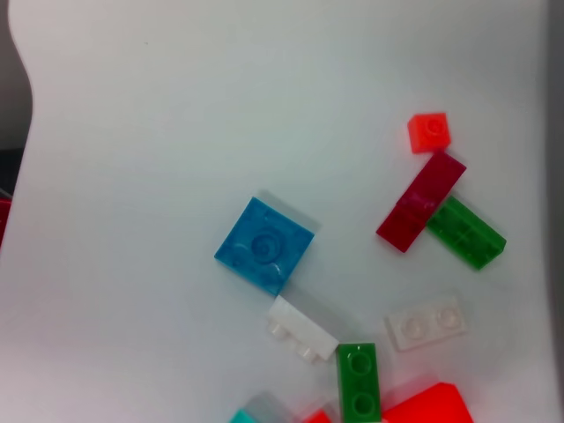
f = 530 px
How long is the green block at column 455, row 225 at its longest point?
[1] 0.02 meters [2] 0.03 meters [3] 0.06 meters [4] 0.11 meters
2
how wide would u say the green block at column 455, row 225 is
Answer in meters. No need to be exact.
0.02 meters
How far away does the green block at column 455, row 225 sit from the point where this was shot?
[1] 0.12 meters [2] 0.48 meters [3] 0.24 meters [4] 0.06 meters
3
